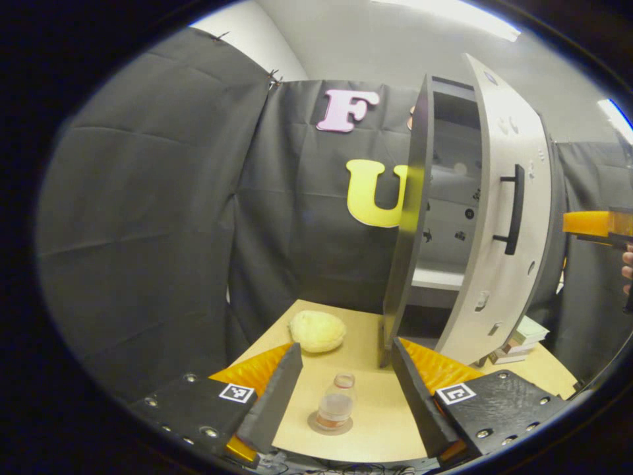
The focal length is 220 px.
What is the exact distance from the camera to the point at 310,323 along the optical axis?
0.603 metres

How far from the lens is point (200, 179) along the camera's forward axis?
0.744m

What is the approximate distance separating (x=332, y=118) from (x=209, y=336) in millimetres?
1350

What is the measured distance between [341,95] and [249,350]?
1.333 meters

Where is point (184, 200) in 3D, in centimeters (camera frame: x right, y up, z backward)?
(-52.1, 16.1, -70.0)

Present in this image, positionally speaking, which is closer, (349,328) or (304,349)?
(304,349)

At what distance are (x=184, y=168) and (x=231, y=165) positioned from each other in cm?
25.3

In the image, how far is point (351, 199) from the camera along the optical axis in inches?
34.96

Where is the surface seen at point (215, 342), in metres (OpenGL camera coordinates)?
(-0.531, -0.581, -0.851)

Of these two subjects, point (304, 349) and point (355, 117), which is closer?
point (304, 349)

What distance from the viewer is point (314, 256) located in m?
0.938

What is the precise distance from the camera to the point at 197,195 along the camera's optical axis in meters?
0.747

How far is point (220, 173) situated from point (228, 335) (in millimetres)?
921

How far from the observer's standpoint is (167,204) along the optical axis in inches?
24.92

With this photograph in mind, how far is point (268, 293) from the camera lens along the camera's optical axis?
0.985m

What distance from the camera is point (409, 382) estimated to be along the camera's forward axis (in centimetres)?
8.1

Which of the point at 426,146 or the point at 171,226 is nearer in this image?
the point at 426,146

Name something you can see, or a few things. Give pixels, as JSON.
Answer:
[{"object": "coaster", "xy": [314, 425]}, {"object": "cabinet door", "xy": [506, 218]}]
